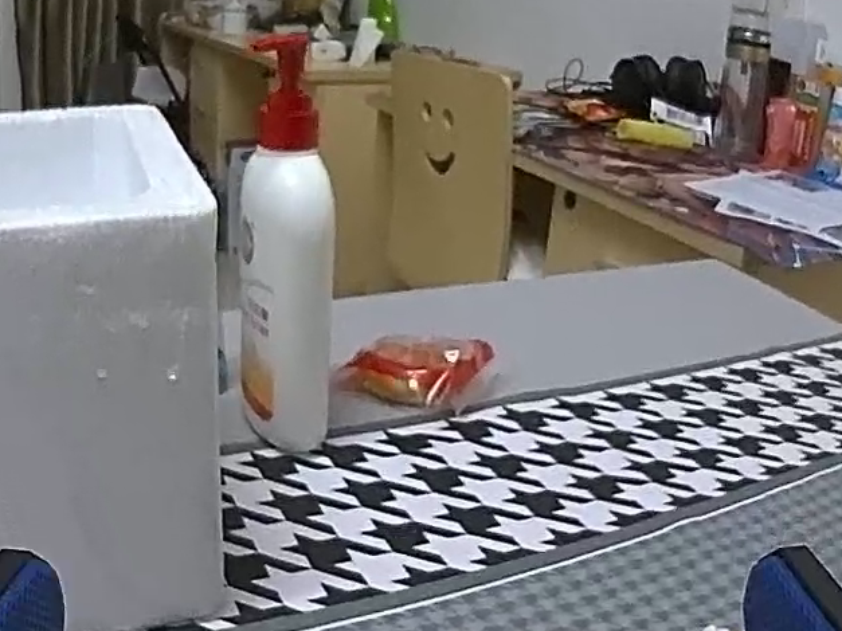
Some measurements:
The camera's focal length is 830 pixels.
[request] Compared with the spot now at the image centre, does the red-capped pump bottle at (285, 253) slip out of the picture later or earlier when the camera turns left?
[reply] later
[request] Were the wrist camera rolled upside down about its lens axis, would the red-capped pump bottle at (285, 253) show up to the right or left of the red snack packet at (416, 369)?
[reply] right
